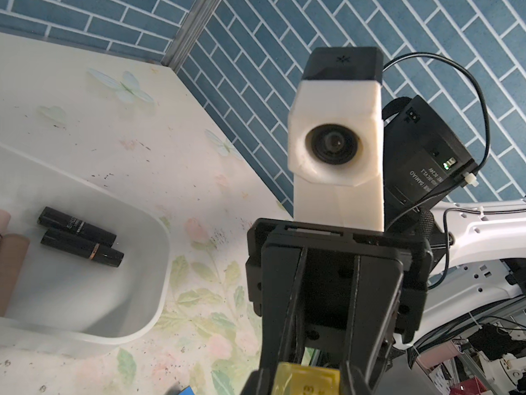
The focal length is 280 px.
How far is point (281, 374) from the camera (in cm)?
8.5
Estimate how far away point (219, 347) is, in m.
0.397
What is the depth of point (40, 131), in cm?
38.7
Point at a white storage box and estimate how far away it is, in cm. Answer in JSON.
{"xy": [83, 305], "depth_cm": 30.6}
